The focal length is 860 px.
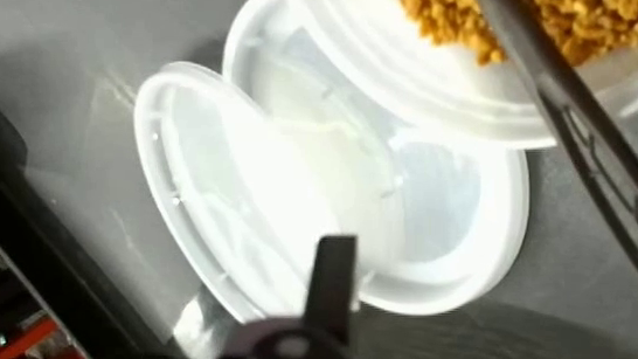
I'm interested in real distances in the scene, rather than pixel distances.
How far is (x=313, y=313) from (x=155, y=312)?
1.081 ft

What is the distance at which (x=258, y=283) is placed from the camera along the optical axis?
34.9cm

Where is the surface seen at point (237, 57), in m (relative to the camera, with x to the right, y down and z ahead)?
(-0.027, -0.041, 0.293)

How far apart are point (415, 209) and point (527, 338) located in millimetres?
55

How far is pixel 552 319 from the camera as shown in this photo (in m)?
0.259

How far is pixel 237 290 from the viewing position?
0.363 metres

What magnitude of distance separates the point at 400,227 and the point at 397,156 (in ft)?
0.088

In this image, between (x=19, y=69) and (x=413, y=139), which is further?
(x=19, y=69)

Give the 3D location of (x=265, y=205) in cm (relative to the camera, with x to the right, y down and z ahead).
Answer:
(-1.9, 0.9, 31.8)

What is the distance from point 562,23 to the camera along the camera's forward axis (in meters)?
0.196

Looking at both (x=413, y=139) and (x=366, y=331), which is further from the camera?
(x=366, y=331)

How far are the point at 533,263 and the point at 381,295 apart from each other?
0.195ft

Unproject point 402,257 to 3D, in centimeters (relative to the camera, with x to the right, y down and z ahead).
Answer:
(2.9, 2.7, 29.0)

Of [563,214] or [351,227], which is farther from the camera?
[351,227]

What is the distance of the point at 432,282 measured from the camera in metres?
0.281

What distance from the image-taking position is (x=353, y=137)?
283mm

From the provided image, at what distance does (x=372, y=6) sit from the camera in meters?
0.217

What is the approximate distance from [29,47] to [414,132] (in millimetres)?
220

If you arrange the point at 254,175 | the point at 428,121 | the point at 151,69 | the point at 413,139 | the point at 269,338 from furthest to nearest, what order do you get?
the point at 151,69 → the point at 254,175 → the point at 413,139 → the point at 428,121 → the point at 269,338

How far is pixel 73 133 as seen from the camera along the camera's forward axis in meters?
0.417

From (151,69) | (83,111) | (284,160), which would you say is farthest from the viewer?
(83,111)

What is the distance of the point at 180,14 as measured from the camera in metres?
0.318

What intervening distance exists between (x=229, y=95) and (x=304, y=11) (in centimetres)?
8.3
